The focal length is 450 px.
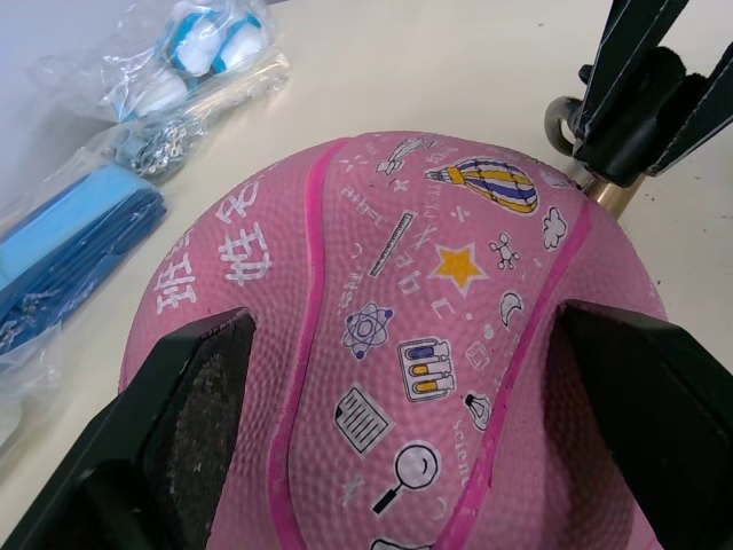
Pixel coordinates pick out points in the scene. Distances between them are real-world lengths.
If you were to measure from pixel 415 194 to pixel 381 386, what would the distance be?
0.047 meters

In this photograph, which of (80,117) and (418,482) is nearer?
(418,482)

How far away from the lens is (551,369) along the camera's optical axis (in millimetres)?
96

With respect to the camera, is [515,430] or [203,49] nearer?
[515,430]

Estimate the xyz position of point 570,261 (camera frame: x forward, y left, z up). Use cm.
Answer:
(10.4, -4.7, 0.2)

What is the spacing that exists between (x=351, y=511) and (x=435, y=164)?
81 mm

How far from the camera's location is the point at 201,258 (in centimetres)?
12.5

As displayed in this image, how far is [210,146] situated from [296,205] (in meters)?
0.410

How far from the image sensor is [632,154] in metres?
0.112

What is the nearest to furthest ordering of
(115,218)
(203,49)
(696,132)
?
1. (696,132)
2. (115,218)
3. (203,49)

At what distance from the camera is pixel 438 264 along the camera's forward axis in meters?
0.094

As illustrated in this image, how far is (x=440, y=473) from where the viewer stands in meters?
0.077

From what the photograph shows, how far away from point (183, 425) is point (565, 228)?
0.089 meters

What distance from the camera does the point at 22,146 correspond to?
0.530 m

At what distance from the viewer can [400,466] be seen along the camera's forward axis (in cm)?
7.7

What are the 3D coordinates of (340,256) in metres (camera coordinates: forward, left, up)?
(0.107, 0.006, 0.003)

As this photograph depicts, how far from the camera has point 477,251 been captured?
0.314 feet

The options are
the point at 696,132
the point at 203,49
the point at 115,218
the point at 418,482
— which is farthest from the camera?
the point at 203,49

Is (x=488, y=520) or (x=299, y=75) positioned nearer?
(x=488, y=520)

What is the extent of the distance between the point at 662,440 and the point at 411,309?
46mm

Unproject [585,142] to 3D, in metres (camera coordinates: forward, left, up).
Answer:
(0.128, -0.062, 0.036)

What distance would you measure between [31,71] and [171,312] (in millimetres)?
594

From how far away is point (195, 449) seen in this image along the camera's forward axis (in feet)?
0.229
